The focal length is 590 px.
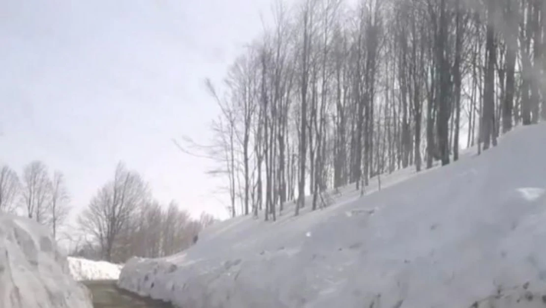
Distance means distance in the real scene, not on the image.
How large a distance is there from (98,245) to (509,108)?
5106 cm

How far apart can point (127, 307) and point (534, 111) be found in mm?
13072

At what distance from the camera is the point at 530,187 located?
866 centimetres

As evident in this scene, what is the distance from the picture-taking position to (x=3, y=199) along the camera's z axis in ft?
177

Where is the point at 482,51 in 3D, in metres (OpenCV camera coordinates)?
(7.19, -3.49, 20.08)

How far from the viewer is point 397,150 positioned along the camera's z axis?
3322 centimetres

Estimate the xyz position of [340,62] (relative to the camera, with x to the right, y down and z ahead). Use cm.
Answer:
(346, -466, 3000)

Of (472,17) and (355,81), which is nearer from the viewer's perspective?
(472,17)

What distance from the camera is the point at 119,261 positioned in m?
58.5

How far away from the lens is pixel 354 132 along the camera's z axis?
30.4 metres

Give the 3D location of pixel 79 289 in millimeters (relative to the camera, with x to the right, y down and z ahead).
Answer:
(-3548, 2477, 10773)

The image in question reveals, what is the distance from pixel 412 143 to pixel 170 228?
48.3 meters

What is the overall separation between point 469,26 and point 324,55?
9214 mm

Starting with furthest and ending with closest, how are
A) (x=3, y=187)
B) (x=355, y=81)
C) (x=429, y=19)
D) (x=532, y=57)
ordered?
(x=3, y=187) > (x=355, y=81) > (x=429, y=19) > (x=532, y=57)

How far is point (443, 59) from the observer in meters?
19.2

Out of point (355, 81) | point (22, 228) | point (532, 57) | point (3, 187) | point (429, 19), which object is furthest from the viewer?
point (3, 187)

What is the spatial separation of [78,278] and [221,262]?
2423cm

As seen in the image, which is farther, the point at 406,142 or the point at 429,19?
the point at 406,142

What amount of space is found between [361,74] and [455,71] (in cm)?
909

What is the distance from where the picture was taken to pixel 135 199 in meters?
61.7

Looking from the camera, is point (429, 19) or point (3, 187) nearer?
point (429, 19)

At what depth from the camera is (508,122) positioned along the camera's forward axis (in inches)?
708

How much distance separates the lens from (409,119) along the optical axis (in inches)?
1142
